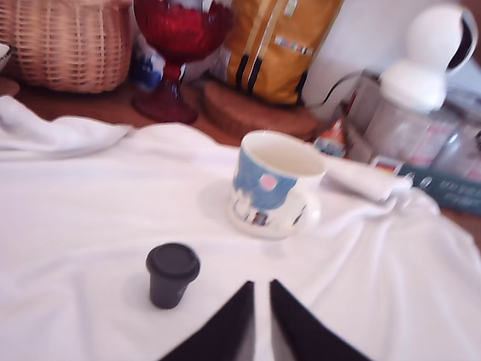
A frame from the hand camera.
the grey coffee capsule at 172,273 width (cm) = 3.3
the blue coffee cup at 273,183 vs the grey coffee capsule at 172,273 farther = blue coffee cup
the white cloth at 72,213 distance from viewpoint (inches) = 13.0
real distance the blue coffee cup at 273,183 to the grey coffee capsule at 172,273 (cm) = 12.0
